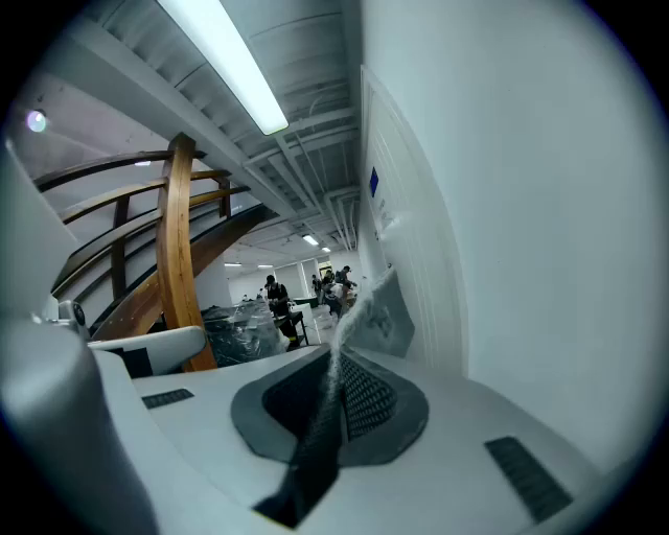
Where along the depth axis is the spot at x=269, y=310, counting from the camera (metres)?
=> Its depth is about 1.727 metres.
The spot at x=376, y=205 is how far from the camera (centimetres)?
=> 126.9 centimetres from the camera.
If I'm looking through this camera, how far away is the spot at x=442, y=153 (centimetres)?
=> It's roughly 34.4 centimetres from the lens.
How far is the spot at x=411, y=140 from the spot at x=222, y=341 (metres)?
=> approx 1.783 metres
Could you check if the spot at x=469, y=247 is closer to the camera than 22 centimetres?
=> nope
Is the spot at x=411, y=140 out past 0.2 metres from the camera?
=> yep
